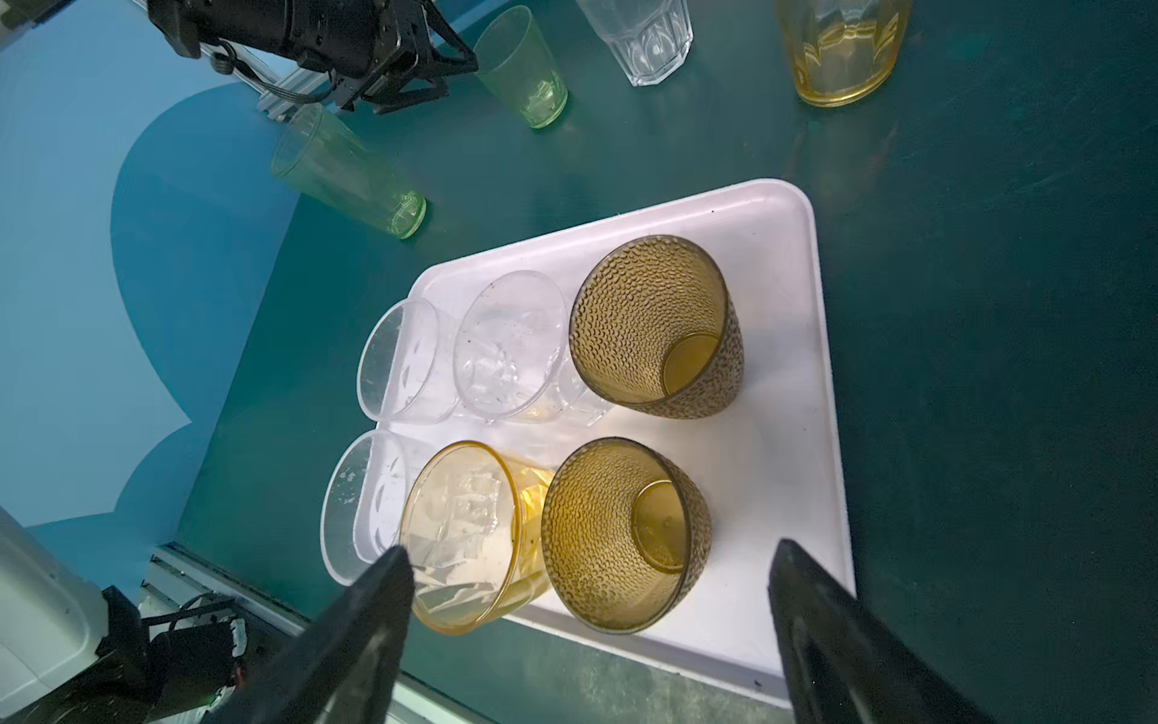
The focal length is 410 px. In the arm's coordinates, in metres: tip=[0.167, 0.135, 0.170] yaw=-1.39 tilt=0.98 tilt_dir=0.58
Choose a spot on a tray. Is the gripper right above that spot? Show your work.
Tray: at (757, 456)
Spot straight below the gripper: (688, 558)
Offset right in the picture ≈ 0.023 m
Offset up in the picture ≈ 0.047 m
Picture right, in the arm's axes = (cos(yaw), sin(yaw)) = (cos(-1.39), sin(-1.39)) = (0.180, -0.984)
Picture up, in the arm's axes = (-sin(yaw), cos(yaw)) = (0.984, 0.180)
Move = offset right * picture right + offset up * picture up = 0.023 * (0.180, -0.984) + 0.047 * (0.984, 0.180) = (0.050, -0.014) m
Goal = tip + move = (0.167, 0.135) + (0.050, -0.014) = (0.217, 0.121) m
Length of the move = sqrt(0.050^2 + (-0.014)^2) = 0.052 m
Lined up (within 0.02 m)? 0.052 >= 0.02, so no
